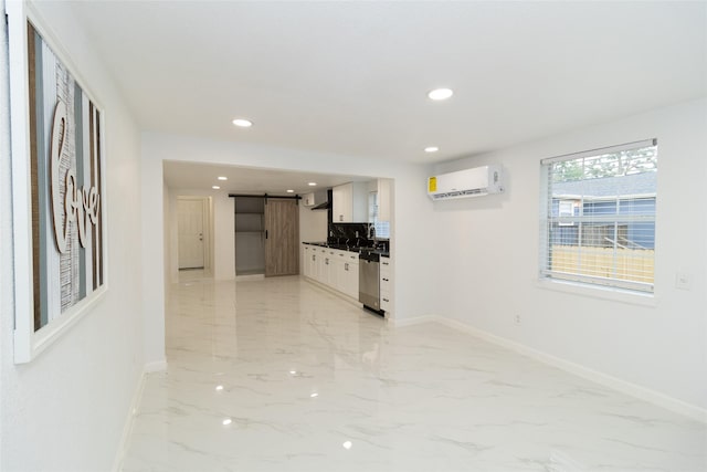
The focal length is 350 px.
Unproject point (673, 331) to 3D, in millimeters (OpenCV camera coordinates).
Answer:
(2409, 716, 2643)

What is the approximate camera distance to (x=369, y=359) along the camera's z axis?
363cm

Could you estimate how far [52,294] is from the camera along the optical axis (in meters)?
1.08

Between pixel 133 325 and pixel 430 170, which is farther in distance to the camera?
pixel 430 170

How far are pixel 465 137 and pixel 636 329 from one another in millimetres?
2209

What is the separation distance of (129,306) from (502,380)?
310 cm

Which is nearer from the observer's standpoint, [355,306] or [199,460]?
[199,460]

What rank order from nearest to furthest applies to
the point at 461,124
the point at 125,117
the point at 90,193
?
the point at 90,193, the point at 125,117, the point at 461,124

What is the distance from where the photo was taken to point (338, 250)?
6.77 metres

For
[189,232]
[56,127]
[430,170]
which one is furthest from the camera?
[189,232]

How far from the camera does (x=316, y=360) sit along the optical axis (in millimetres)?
3594

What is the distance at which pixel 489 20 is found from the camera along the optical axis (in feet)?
4.99

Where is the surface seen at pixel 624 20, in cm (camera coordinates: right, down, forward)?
(118, -94, 153)

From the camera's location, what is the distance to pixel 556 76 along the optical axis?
6.83 feet

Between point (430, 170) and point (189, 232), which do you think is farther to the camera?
point (189, 232)

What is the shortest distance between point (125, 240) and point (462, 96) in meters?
2.49

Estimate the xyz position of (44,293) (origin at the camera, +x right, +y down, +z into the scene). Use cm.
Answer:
(-90, 17, 102)

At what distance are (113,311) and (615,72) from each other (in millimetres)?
3196

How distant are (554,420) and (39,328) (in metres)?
2.93

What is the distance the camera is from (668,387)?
2.66 metres

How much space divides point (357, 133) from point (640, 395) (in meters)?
3.23

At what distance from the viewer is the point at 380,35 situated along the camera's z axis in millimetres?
1640

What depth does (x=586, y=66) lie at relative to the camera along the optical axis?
6.44 ft
